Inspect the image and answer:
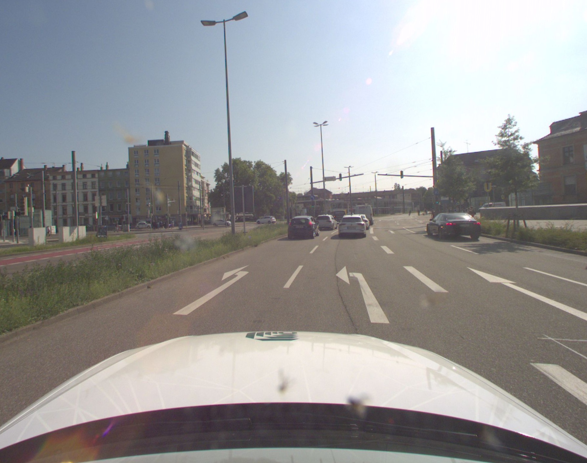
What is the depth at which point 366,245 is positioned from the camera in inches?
601

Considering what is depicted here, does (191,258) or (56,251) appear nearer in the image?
(191,258)

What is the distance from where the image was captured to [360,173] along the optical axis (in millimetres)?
37281

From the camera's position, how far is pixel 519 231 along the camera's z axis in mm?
15881

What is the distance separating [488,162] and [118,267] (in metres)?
18.5

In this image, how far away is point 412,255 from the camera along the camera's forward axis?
11.6m

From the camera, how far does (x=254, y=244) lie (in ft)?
50.2

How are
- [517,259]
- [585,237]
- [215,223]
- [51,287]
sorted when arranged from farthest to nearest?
1. [215,223]
2. [585,237]
3. [517,259]
4. [51,287]

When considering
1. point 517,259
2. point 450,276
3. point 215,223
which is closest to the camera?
point 450,276

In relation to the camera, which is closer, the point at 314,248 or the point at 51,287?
the point at 51,287

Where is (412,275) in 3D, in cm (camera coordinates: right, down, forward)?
(288, 104, 806)

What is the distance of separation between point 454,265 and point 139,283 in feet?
27.3

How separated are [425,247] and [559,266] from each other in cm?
531

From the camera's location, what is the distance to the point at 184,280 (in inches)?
297

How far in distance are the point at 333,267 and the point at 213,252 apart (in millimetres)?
4378

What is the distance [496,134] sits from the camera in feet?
56.8

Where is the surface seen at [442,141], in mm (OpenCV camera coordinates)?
(12994, -7878, 28417)

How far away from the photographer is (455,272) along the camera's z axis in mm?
8290

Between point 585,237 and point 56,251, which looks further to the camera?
point 56,251

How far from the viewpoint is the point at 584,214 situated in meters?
28.8

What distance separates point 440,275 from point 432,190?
102 feet

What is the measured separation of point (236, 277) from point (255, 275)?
1.74 feet

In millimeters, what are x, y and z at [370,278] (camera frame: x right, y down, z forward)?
(1766, 1074, 7632)
